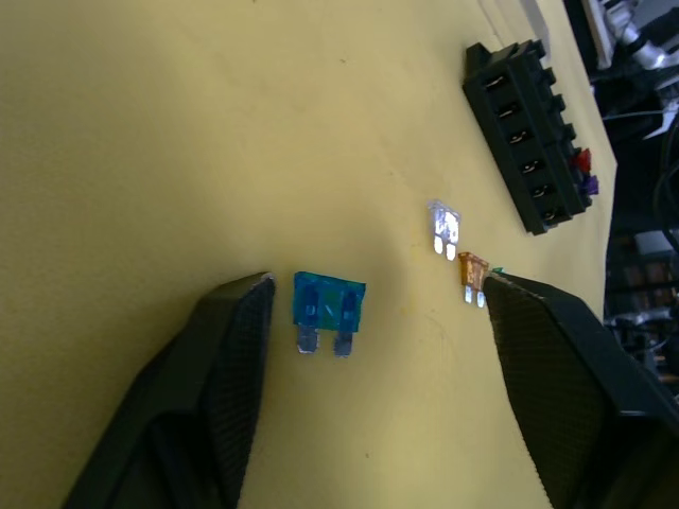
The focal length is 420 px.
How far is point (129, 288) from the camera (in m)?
0.074
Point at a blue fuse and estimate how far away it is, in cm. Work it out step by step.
Position in the image: (328, 311)
Endpoints: (293, 310), (359, 322)
Size in pixels = sqrt((359 - 293)^2 + (322 - 310)^2) = 67 px
Physical size ≈ 1.7 cm
Distance = focal length * physical size / size in pixels = 420 * 1.7 / 67 = 10.7 cm
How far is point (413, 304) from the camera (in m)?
0.131
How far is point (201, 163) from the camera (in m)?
0.088
